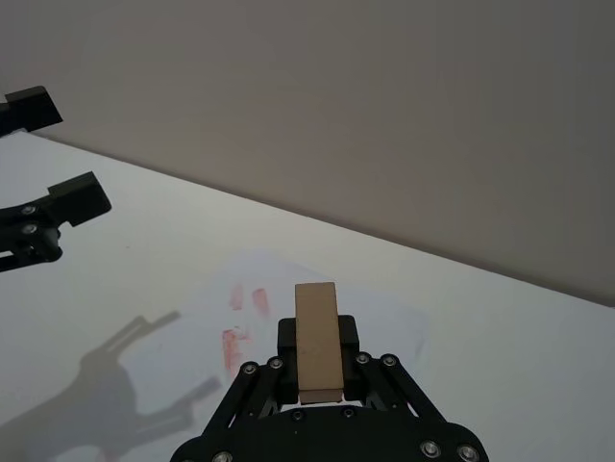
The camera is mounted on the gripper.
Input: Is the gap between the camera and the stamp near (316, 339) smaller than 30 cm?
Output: yes
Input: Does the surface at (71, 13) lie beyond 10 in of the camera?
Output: yes
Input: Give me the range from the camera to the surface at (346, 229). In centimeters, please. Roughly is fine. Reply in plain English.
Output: The distance from the camera to the surface at (346, 229) is 43 cm.
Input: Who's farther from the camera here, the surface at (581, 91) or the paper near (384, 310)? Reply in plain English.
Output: Seen from the camera, of the surface at (581, 91) and the paper near (384, 310) the further one is the paper near (384, 310).
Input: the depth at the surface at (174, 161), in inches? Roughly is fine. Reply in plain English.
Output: The estimated depth of the surface at (174, 161) from the camera is 21 in.
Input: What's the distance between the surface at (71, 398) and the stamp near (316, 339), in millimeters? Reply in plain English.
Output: The surface at (71, 398) and the stamp near (316, 339) sit about 248 mm from each other.
